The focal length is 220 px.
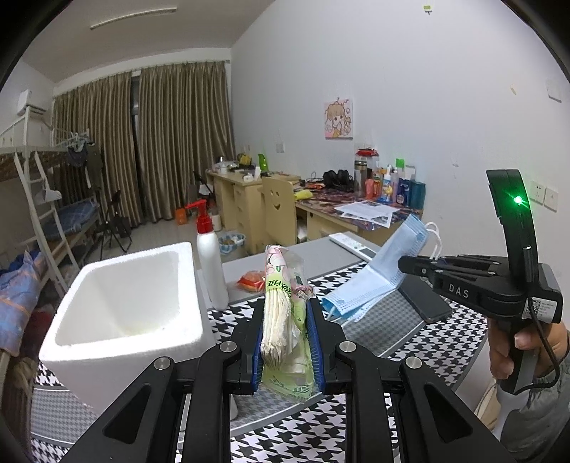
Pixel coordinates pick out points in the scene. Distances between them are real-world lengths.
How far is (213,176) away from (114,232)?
5.405 ft

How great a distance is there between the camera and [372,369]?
6.2 cm

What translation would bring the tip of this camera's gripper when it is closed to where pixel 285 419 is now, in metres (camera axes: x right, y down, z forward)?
(-0.002, 0.171, 0.075)

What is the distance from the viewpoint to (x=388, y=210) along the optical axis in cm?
96.8

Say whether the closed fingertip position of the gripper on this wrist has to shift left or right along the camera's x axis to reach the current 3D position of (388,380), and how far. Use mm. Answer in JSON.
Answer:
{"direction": "right", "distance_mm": 36}

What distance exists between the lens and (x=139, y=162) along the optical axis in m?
2.83

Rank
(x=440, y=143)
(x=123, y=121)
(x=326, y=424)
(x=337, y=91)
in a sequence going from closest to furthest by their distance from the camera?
(x=326, y=424) → (x=440, y=143) → (x=337, y=91) → (x=123, y=121)

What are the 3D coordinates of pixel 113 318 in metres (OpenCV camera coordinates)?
(-0.251, 0.102, 0.232)

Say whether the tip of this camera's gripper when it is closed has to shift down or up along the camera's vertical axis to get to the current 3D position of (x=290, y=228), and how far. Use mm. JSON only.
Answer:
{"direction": "up", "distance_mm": 142}

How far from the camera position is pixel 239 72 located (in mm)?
2595

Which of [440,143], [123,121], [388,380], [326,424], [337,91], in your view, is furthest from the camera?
[123,121]

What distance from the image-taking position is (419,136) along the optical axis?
0.94 m

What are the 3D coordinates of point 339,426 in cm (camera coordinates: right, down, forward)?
(6.2, 21.2, 19.1)

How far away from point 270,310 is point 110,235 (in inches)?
139.76

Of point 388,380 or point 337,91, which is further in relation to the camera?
point 337,91

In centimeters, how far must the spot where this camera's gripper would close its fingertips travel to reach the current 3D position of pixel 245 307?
29.0

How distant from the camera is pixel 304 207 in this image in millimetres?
1072

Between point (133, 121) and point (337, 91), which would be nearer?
point (337, 91)

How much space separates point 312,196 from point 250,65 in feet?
8.60

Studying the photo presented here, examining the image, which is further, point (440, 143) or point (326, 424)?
point (440, 143)

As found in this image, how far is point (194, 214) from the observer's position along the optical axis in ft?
11.14

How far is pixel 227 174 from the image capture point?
2419 millimetres

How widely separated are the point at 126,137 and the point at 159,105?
0.75m

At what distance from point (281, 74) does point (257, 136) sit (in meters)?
0.97

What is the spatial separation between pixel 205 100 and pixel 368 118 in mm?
3054

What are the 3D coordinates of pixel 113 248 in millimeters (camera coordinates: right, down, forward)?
(-2403, 6, 2346)

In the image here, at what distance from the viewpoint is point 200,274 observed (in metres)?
0.49
